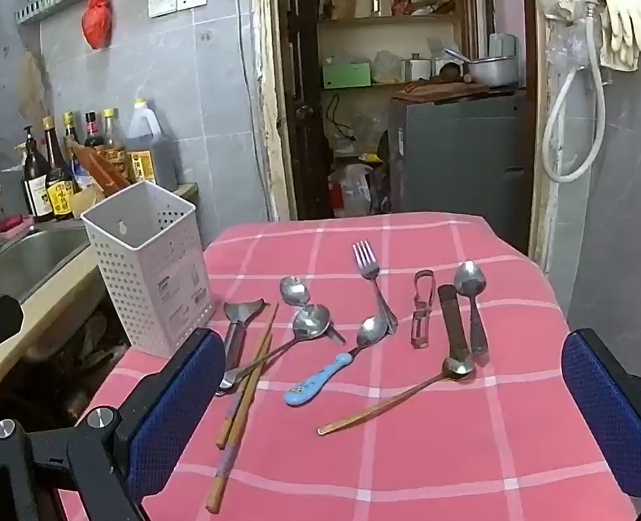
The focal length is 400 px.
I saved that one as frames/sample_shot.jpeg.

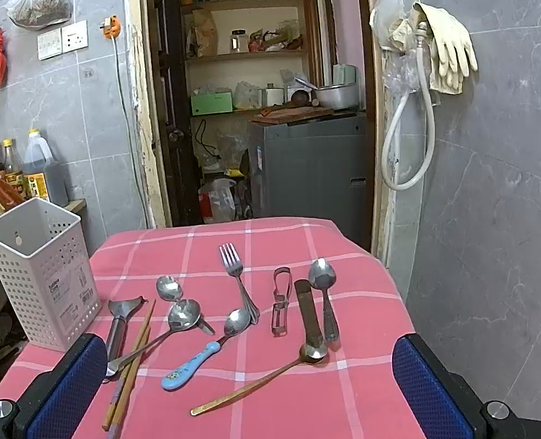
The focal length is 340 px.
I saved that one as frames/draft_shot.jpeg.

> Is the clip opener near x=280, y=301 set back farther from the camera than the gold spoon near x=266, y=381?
Yes.
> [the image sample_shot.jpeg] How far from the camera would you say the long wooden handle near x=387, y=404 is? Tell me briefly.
Approximately 32.0 centimetres.
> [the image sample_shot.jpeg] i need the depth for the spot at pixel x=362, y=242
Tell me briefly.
That's 56.7 centimetres.
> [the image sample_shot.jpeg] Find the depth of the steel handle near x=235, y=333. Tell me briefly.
The camera is 43.1 centimetres from the steel handle near x=235, y=333.
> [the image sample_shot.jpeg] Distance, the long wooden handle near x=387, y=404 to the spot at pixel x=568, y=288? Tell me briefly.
The distance is about 98.5 centimetres.
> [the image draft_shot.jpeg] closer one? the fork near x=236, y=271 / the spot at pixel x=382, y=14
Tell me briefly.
I'd say the fork near x=236, y=271.
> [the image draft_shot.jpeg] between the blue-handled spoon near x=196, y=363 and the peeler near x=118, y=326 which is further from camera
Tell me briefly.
It's the peeler.
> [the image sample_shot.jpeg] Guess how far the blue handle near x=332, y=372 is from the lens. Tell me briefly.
Roughly 36.2 centimetres.
